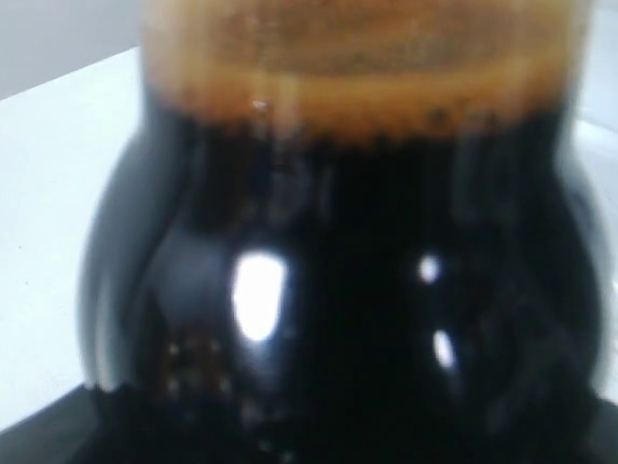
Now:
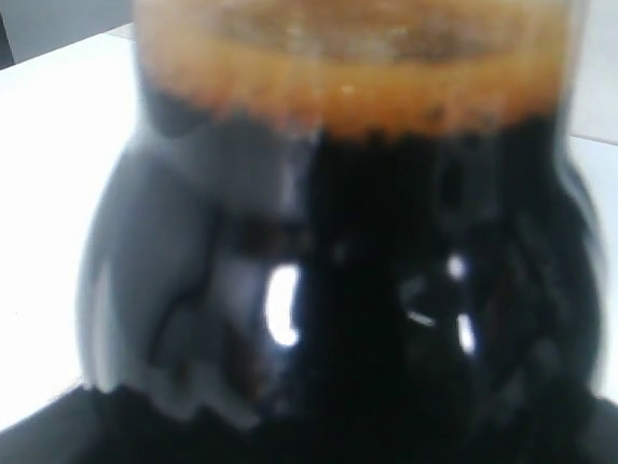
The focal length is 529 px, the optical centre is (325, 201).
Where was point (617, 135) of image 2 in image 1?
out of view
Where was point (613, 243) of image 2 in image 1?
out of view
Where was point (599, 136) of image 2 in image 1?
out of view
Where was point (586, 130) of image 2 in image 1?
out of view
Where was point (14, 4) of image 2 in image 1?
out of view
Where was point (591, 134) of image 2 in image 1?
out of view
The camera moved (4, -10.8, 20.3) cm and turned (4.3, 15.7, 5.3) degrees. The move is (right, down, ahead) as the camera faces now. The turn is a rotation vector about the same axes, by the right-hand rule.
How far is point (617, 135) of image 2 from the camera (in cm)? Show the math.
Match in image 1: out of view, so can't triangulate
Depth ≈ 48.8 cm
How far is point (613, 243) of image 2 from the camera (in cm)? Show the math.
Match in image 1: out of view, so can't triangulate
Depth ≈ 35.7 cm
